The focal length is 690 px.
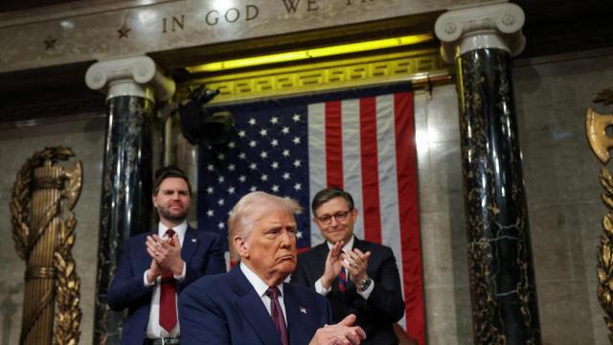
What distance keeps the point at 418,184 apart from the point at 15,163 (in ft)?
15.7

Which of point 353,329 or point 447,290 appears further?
point 447,290

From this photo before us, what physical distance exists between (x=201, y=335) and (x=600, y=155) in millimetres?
5256

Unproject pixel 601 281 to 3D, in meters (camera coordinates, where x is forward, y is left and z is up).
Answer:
(6.31, -2.68, -0.99)

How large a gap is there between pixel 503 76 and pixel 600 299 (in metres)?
2.21

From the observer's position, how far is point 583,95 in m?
6.82

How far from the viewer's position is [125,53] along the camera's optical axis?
7.09 meters

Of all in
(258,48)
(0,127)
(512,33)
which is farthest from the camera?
(0,127)

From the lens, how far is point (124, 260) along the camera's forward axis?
4668mm

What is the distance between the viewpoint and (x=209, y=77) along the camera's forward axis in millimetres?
7965

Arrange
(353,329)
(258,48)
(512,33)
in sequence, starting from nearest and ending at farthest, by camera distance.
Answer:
(353,329), (512,33), (258,48)

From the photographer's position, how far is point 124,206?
21.6ft

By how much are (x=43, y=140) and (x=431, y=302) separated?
4938mm

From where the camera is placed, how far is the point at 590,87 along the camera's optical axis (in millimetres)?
6812

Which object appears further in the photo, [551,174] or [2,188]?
[2,188]

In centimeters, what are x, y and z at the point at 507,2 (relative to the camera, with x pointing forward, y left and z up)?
(611, -176, 149)

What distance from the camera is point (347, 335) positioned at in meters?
2.26

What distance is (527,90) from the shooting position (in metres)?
6.98

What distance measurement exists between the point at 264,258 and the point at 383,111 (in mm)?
4688

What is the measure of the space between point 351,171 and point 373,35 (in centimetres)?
138

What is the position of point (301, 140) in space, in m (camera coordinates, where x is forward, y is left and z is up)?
(7.37, 0.06, 0.34)

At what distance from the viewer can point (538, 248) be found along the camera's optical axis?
21.5 feet
